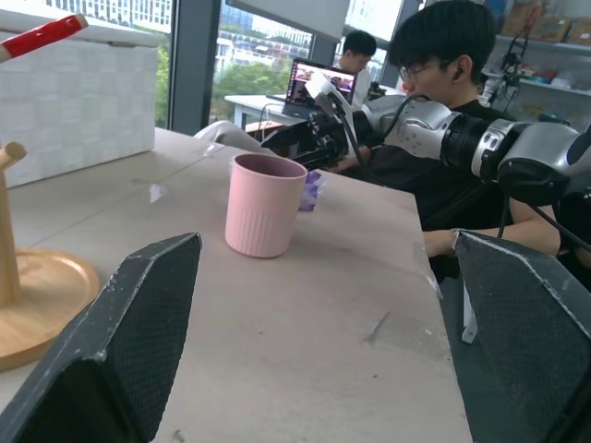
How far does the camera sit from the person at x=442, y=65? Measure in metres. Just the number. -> 0.846
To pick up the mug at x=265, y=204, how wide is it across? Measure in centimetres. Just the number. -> 7.4
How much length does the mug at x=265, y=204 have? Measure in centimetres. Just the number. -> 11.7
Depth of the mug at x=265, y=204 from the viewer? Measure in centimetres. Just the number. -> 37.5
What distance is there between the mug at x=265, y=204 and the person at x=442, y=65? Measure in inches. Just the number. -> 27.4
